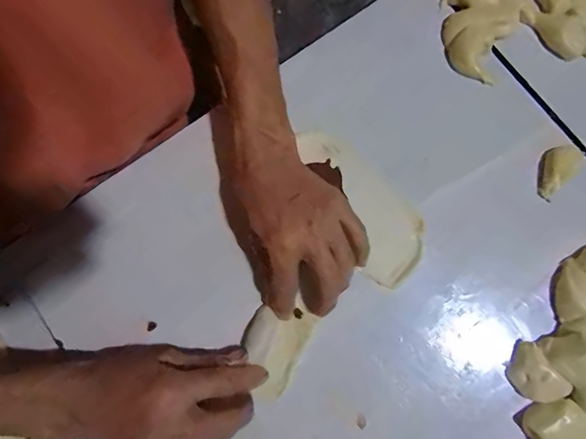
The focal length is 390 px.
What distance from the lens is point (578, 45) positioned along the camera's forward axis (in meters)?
0.38

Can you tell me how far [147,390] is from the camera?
278 millimetres

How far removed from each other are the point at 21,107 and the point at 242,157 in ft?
0.49

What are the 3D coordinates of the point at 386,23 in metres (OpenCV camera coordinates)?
(0.105, -0.217, 0.420)

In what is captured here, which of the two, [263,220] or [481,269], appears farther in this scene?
[481,269]

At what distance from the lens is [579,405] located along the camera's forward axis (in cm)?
30.5

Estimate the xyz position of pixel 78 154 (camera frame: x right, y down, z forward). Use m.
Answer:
(-0.172, -0.053, 0.325)

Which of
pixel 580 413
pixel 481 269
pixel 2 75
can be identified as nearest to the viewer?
pixel 2 75

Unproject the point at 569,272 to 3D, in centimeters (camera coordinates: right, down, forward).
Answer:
(25.5, 4.9, 33.5)

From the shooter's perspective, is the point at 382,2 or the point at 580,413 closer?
the point at 580,413

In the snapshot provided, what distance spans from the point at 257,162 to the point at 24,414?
0.793 ft

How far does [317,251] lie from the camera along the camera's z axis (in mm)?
296

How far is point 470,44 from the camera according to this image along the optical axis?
1.248 ft

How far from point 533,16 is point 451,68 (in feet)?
0.34

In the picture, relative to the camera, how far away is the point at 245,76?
312 mm

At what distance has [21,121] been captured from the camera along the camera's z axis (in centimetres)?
27.9

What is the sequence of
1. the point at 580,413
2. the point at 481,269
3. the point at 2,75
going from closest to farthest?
the point at 2,75 → the point at 580,413 → the point at 481,269

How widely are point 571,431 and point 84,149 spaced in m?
0.46

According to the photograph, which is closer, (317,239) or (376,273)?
(317,239)

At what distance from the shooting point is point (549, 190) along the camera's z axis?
13.69 inches

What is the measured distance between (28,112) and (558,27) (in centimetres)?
48.7

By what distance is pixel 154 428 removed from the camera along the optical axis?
272 millimetres

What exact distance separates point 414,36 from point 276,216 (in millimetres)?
266
